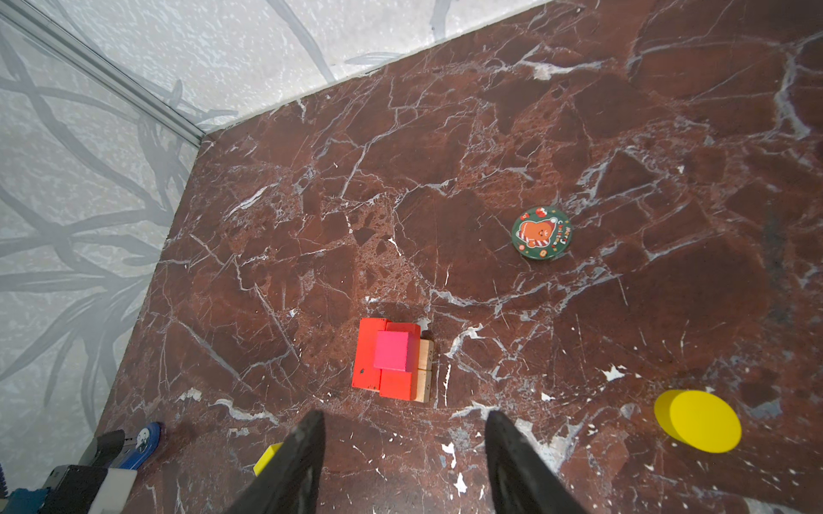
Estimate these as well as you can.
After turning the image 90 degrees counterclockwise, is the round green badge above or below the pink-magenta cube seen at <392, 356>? above
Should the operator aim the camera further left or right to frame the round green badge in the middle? right
